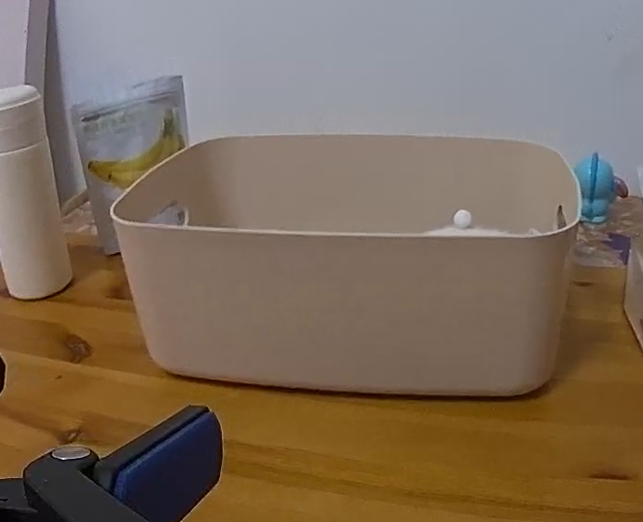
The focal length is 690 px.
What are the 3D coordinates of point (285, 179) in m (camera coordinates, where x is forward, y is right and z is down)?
(0.582, -0.031, -0.068)

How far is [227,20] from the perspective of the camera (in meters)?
0.792

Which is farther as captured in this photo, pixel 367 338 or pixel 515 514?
pixel 367 338

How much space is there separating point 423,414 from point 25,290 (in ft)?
1.234

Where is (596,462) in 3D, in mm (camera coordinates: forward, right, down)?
(358, 151, 115)

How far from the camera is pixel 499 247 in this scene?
14.17 inches

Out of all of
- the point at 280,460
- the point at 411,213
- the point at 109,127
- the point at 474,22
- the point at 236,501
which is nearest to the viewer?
the point at 236,501

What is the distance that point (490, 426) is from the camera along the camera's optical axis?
15.69 inches

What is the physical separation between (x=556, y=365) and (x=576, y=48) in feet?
1.334

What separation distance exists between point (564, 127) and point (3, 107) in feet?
1.881

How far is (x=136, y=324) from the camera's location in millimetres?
543

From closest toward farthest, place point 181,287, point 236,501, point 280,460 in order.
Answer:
point 236,501 → point 280,460 → point 181,287

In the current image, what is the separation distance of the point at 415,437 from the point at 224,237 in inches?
6.24

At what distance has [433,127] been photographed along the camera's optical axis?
30.54 inches

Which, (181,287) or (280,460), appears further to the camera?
(181,287)

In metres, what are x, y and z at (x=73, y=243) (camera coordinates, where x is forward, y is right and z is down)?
(0.701, -0.262, -0.018)

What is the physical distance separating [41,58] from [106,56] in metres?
0.091

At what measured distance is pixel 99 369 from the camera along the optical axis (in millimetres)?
484

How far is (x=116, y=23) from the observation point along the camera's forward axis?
833 millimetres

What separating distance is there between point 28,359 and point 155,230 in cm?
18.8

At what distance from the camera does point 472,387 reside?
0.410 m

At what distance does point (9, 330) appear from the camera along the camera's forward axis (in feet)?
1.782

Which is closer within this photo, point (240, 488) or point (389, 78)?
point (240, 488)
